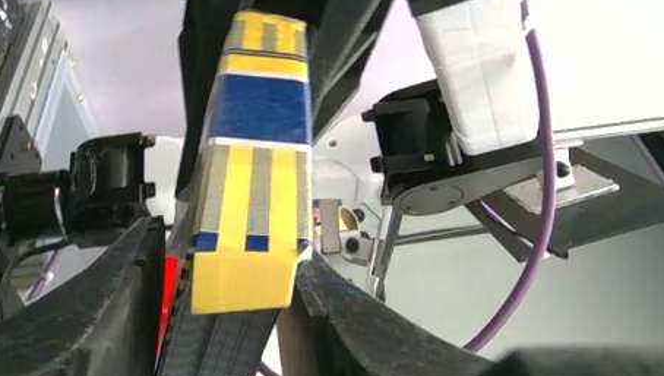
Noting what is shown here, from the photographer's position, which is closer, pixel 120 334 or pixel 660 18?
pixel 120 334

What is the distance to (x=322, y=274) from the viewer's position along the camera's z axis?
10.8 cm

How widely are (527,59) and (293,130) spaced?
12.29 inches

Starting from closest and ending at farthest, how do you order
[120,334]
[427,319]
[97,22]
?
[120,334]
[97,22]
[427,319]

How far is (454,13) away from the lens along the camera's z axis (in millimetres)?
348

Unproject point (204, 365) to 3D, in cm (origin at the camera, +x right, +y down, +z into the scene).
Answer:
(-2.5, 3.4, 12.1)

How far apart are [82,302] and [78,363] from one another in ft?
0.065

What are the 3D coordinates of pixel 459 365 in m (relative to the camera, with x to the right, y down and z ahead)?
(0.013, 0.019, 0.073)

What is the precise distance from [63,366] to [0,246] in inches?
20.38

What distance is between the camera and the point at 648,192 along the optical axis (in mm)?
934

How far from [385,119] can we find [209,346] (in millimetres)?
423

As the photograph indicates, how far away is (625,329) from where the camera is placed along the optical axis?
118.02 inches

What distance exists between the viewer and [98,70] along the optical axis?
79.4cm

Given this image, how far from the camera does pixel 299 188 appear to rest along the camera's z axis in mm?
117

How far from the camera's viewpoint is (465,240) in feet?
10.976

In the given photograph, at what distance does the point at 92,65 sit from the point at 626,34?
2.235ft

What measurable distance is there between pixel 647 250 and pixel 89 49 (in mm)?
3095

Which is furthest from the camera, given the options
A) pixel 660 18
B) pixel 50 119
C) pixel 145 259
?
pixel 660 18

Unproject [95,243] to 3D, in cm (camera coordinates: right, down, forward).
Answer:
(-20.5, 4.9, 52.8)

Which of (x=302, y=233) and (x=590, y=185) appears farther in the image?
(x=590, y=185)

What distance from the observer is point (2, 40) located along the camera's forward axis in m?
0.580

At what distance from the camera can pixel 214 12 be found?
0.175m

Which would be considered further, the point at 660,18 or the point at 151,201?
the point at 660,18
